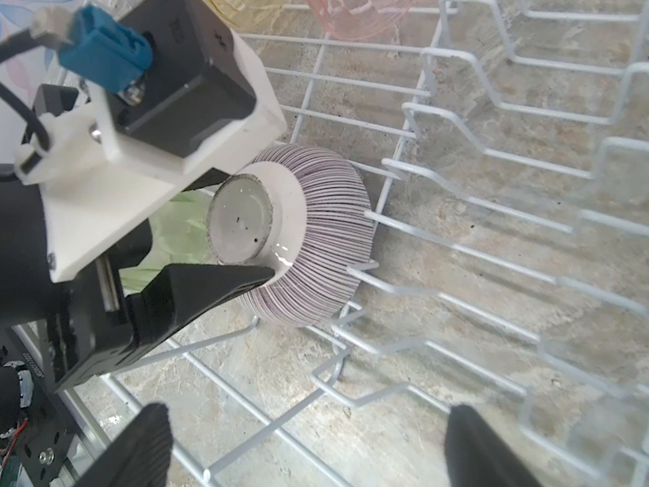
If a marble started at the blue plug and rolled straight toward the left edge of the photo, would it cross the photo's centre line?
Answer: No
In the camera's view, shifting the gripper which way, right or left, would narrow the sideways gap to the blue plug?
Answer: Left
